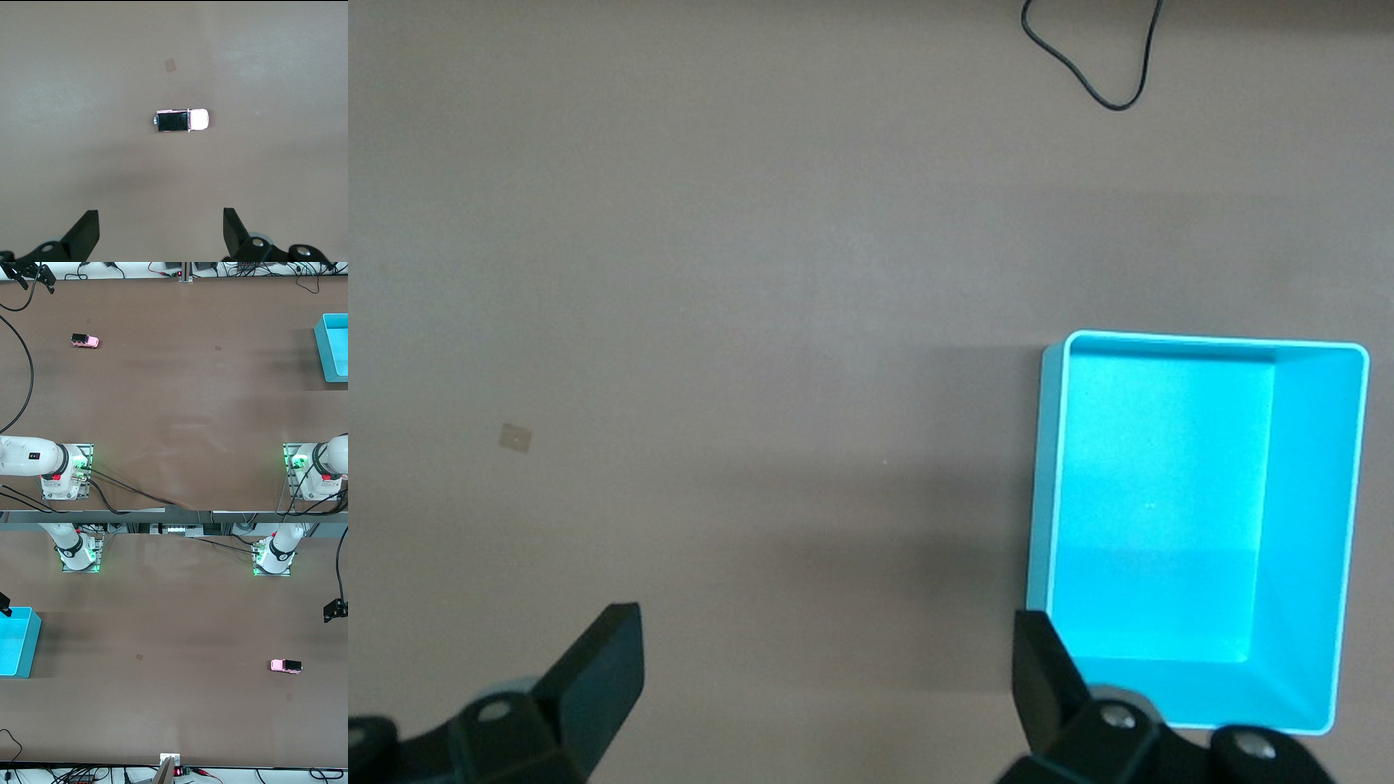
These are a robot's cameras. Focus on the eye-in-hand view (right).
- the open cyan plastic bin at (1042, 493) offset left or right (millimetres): right by 162
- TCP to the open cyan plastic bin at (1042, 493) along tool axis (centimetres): 38.3
